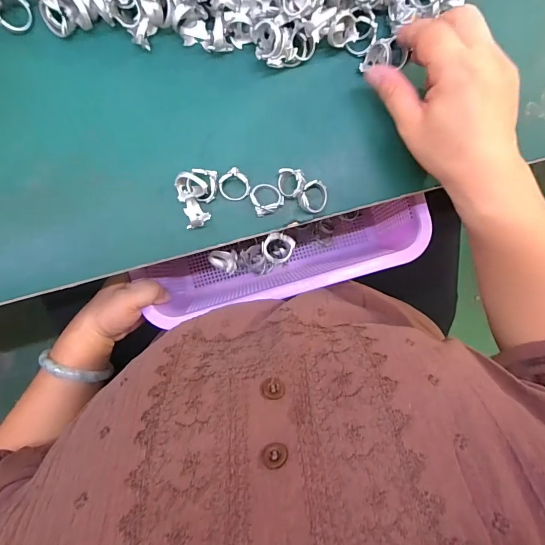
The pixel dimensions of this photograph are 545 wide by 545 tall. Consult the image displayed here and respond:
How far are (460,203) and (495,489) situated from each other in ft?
0.581

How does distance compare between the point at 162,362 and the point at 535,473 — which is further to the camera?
the point at 162,362

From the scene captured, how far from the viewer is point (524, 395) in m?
0.222

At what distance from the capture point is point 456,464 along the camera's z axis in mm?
176

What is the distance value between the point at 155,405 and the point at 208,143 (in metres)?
0.199

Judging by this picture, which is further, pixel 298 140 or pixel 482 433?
pixel 298 140

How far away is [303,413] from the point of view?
200 mm

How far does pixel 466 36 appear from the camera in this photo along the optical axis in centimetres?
22.7

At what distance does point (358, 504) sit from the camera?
0.554ft

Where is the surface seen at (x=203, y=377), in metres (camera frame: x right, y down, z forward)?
(-0.042, 0.064, 0.221)

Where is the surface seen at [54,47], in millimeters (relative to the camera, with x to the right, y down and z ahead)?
(-166, -172, 278)

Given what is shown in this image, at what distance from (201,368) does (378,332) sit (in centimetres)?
11.9

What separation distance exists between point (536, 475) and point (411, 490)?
0.059 metres

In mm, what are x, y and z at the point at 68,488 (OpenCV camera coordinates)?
(-102, 108, 182)

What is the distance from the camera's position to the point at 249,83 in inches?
11.45

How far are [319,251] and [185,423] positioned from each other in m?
0.289

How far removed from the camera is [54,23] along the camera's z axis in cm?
26.4

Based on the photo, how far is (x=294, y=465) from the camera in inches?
7.12

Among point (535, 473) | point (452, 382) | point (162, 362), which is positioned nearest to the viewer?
point (535, 473)

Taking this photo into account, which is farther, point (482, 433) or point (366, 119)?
point (366, 119)

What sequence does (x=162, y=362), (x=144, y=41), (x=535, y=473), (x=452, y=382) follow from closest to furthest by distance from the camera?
1. (x=535, y=473)
2. (x=452, y=382)
3. (x=162, y=362)
4. (x=144, y=41)

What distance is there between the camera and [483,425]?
0.615 ft

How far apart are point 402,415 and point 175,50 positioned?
300 mm
